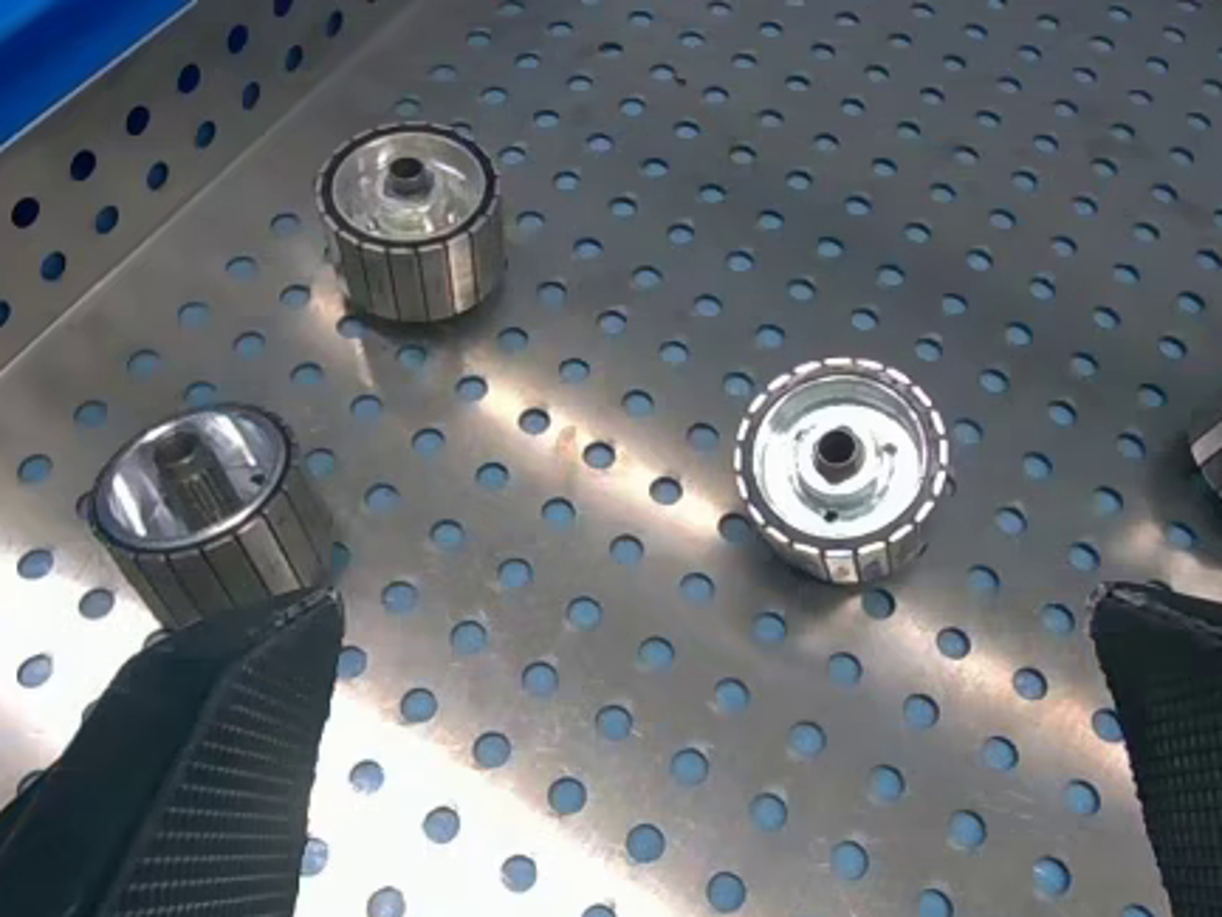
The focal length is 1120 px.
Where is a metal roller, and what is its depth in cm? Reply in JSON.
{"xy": [204, 509], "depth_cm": 20.0}
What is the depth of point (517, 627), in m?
0.22
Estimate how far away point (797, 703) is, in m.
0.21
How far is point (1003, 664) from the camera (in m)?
0.22
